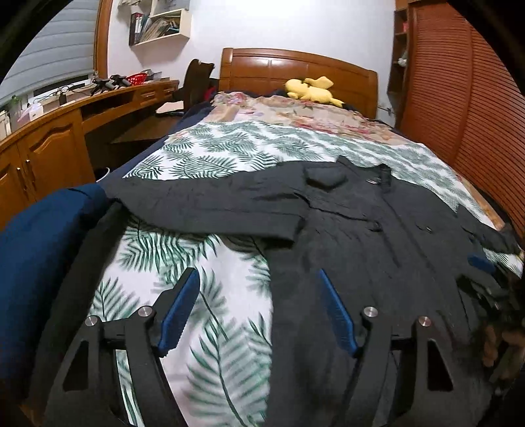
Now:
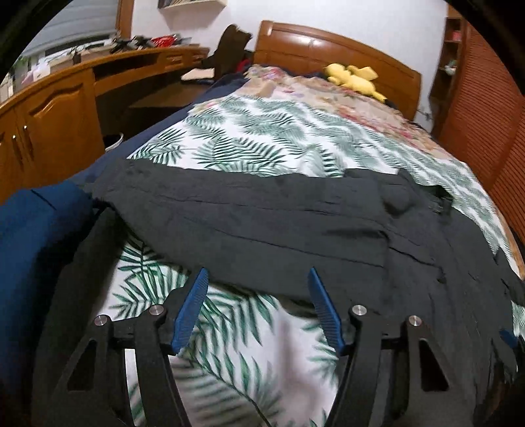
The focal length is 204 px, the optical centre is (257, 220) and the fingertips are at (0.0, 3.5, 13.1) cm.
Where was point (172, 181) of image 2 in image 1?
[157, 187]
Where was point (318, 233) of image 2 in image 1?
[247, 201]
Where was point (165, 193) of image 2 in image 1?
[152, 193]
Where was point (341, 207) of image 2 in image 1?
[265, 186]
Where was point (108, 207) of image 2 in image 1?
[116, 201]
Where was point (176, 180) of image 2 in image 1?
[159, 186]
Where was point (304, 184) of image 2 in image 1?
[242, 176]
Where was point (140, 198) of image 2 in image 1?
[137, 196]
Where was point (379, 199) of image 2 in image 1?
[303, 178]
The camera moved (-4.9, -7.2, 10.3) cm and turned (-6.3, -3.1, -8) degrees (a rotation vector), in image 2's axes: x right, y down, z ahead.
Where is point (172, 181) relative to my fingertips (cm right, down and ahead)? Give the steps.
In image 1: (157, 187)
Lens distortion: too large to triangulate
Depth by eye ≈ 21.9 cm
Right of the camera ≈ -9.8 cm
Down from the camera ≈ -4.5 cm
From the fingertips = (right, down, depth) - fingertips = (-9.8, -4.5, 21.9) - (0.0, 3.5, 13.1) = (-9.8, -8.0, 8.8) cm
Between the fingers? no
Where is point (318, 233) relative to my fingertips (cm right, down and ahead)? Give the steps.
In image 1: (247, 201)
Lens distortion: small
With the camera's turn undone = (247, 201) rotated by (6.3, 3.1, 8) degrees = (262, 178)
Parallax in x = 262 - 318 = -56 px
Pixels from centre = 262 - 257 = 5 px
Depth = (focal length × move right - pixels from centre × move ahead) / parallax = (204 × (-4.9) - 5 × 10.3) / (-56) = (-999.6 - 51.5) / (-56) = -1051.1 / (-56) = 18.8 cm
Right of the camera ≈ 5.9 cm
Down from the camera ≈ 1.3 cm
From the fingertips = (right, down, depth) - fingertips = (5.9, 1.3, 18.8) - (0.0, 3.5, 13.1) = (5.9, -2.2, 5.7) cm
Between the fingers? no
